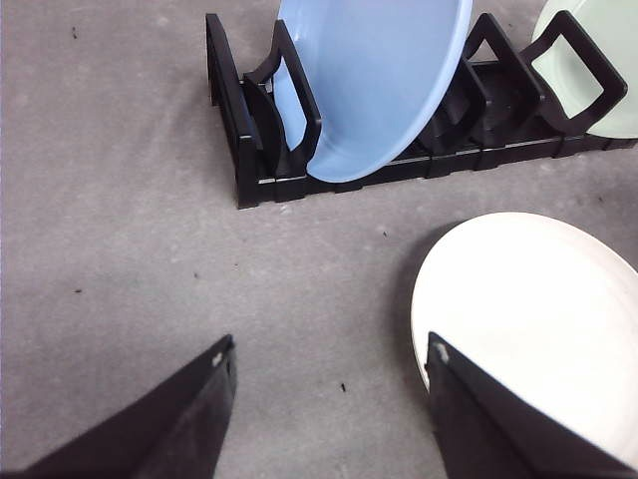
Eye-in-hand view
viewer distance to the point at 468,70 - 355 mm.
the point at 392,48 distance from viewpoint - 307 mm.
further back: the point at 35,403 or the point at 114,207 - The point at 114,207.
